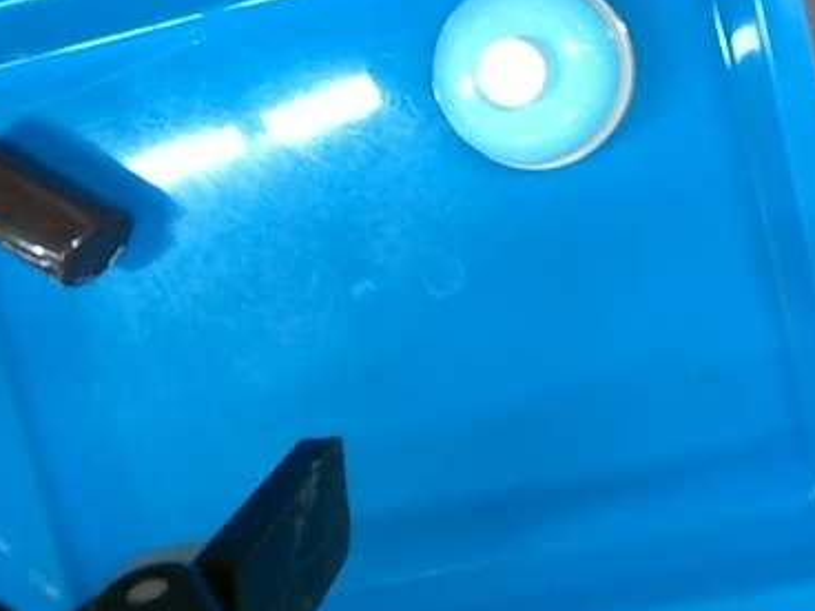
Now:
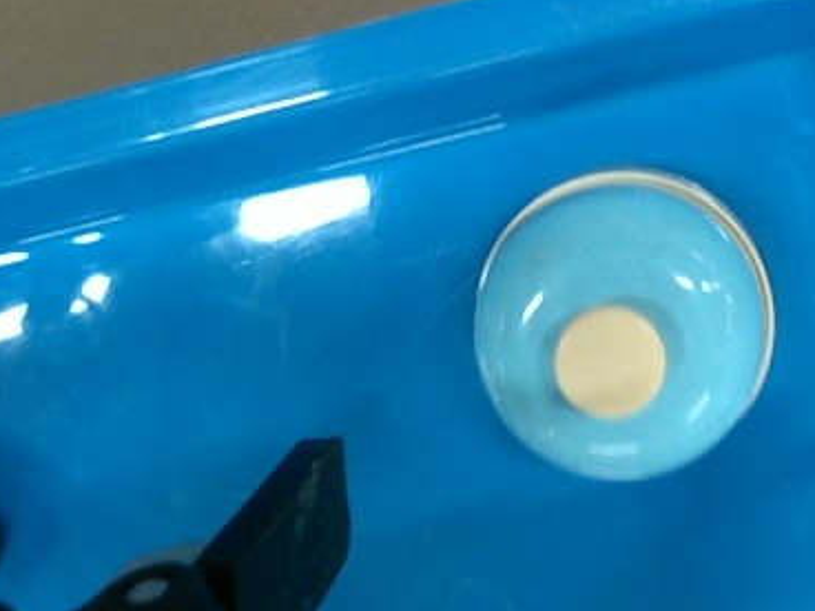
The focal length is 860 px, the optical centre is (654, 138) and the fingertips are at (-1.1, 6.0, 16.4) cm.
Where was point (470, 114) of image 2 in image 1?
out of view
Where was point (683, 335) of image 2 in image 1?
[560, 62]
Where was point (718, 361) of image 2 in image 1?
[584, 83]
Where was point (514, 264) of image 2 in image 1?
[456, 20]
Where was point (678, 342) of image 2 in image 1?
[556, 66]
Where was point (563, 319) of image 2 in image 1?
[484, 48]
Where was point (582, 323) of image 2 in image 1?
[494, 48]
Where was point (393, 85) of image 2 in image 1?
out of view
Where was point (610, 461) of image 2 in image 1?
[519, 149]
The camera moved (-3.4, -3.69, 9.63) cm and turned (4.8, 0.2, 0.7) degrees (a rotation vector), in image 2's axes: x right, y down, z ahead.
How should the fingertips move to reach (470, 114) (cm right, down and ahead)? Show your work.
Match in image 1: out of view, so can't triangulate
Estimated depth ≈ 18.6 cm
Right of the camera = (x - centre x) × depth / focal length = (470 - 654) × 18.6 / 860 = -4.0 cm
Down from the camera = (y - centre y) × depth / focal length = (114 - 138) × 18.6 / 860 = -0.5 cm
Offset = (right, down, depth) - fingertips = (-4.0, -0.5, 18.6) - (-1.1, 6.0, 16.4) = (-2.9, -6.5, 2.2) cm
If I closed now, would that point be between the fingertips? no
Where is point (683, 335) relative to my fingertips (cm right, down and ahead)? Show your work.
Match in image 1: (560, 62)
Lens distortion: small
With the camera's turn undone = (560, 62) rotated by (-4.8, -0.2, -0.7) degrees = (557, 135)
Disparity in y = 135 - 335 = -200 px
Pixels from centre = 135 - 138 = -3 px
Depth = (focal length × move down - pixels from centre × move ahead) / disparity = (860 × (-3.69) - (-3) × 9.63) / (-200) = (-3173.4 - (-28.89)) / (-200) = -3144.51 / (-200) = 15.7 cm
Right of the camera = (x - centre x) × depth / focal length = (683 - 654) × 15.7 / 860 = 0.5 cm
Down from the camera = (y - centre y) × depth / focal length = (335 - 138) × 15.7 / 860 = 3.6 cm
Offset = (right, down, depth) - fingertips = (0.5, 3.6, 15.7) - (-1.1, 6.0, 16.4) = (1.6, -2.4, -0.7) cm
If I closed now, would that point be between the fingertips? no
